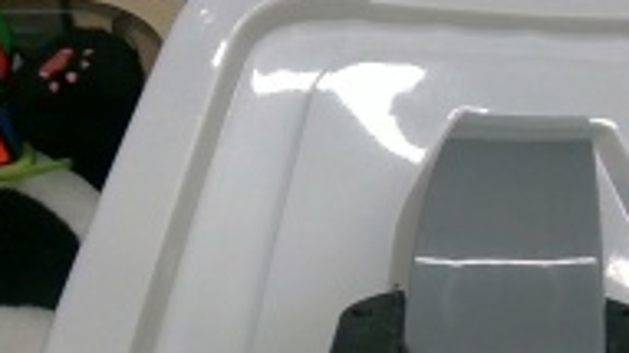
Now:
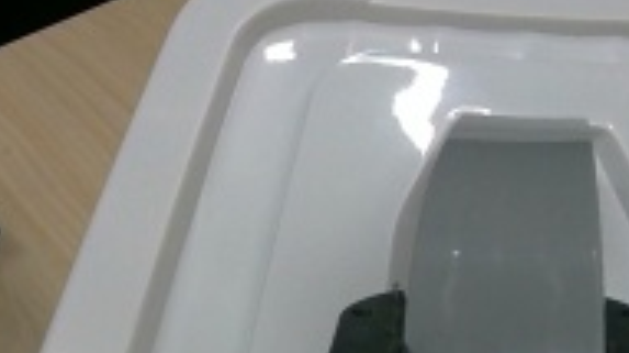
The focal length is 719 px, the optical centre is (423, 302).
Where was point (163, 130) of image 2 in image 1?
moved
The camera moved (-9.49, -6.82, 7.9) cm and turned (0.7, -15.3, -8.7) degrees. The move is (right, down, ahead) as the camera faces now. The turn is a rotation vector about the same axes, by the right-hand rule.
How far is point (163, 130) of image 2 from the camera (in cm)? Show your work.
Same point in image 1: it moved, so can't triangulate
Depth: about 15.9 cm
